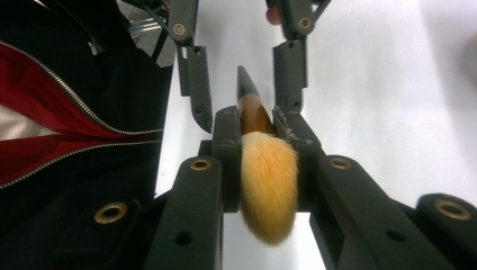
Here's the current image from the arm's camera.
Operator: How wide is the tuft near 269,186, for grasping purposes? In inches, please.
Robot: 0.7 in
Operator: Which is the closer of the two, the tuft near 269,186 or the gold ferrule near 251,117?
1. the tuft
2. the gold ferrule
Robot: 1. the tuft
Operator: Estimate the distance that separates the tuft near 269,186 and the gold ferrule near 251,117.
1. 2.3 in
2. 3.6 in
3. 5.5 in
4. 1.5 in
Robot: 4. 1.5 in
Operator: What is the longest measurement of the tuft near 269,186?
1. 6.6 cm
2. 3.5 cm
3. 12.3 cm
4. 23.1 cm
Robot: 2. 3.5 cm
